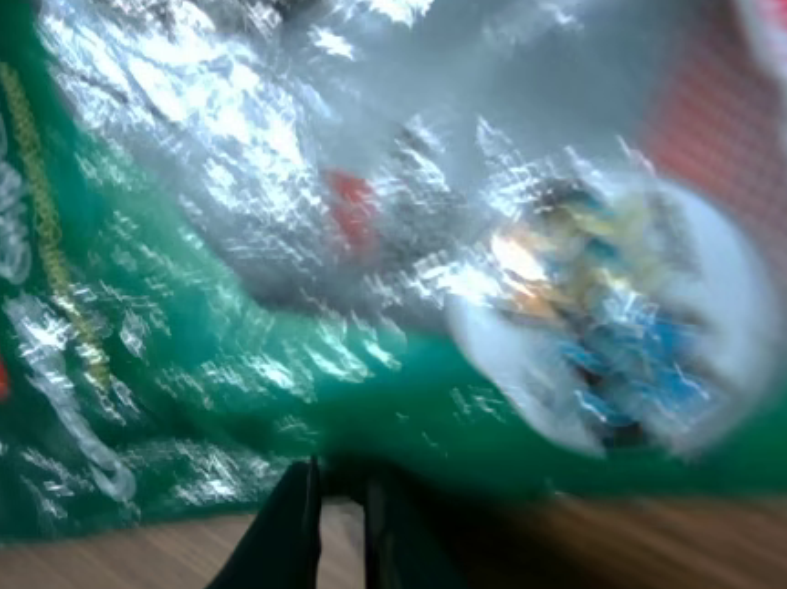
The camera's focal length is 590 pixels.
(1) How far does the green packet sit from the gripper fingertips, in centimetres?
Solution: 5.5 cm
